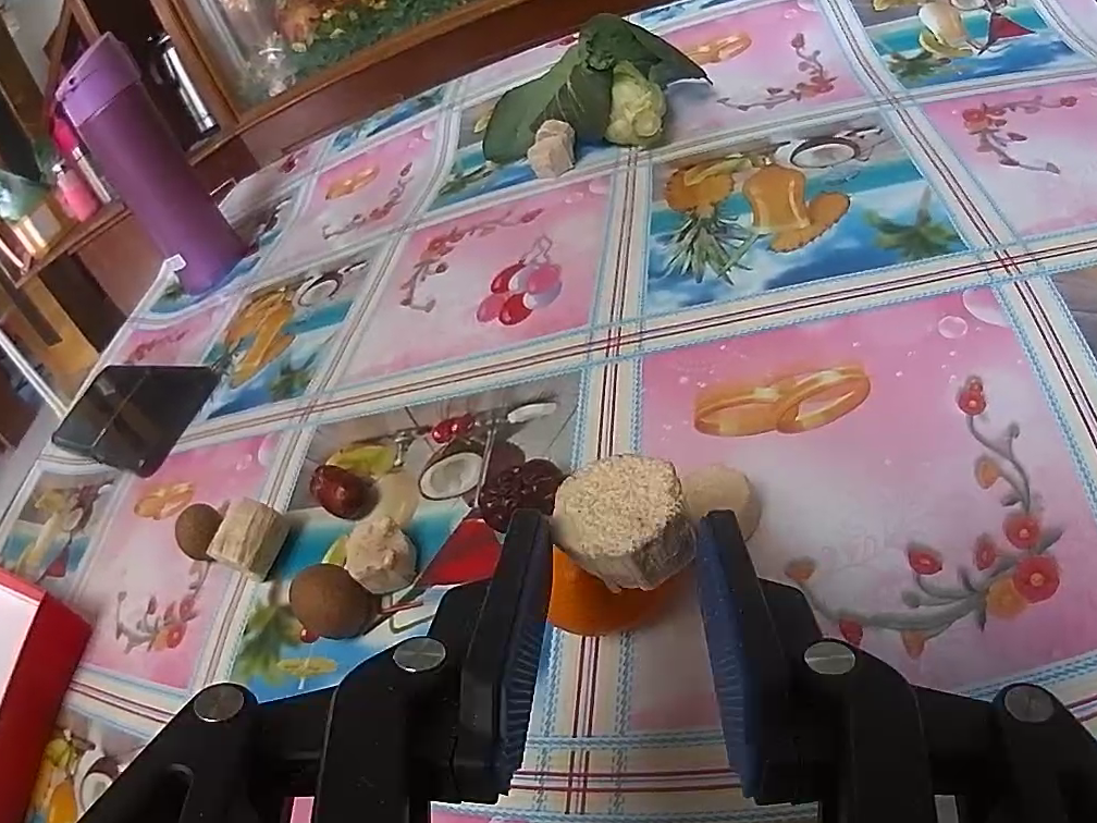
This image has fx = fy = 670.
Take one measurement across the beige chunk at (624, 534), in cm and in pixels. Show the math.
Physical size ~ 2.6 cm
Edges: (604, 459), (639, 587)
Size in pixels = sqrt((639 - 604)**2 + (587 - 459)**2) = 133 px
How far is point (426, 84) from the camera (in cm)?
120.8
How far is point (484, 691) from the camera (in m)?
0.076
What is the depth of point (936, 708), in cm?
7.3
